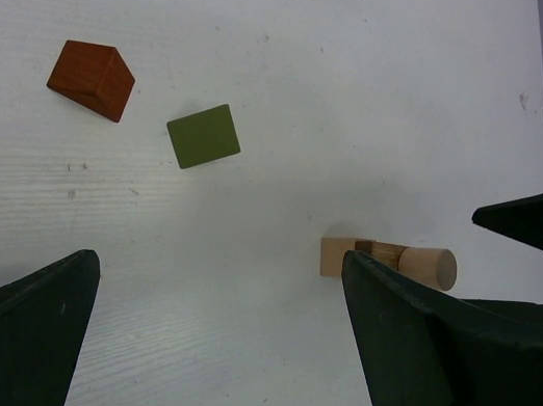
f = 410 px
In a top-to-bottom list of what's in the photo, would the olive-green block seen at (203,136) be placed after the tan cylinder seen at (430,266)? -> No
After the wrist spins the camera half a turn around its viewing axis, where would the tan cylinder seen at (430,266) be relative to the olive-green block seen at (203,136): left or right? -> Left
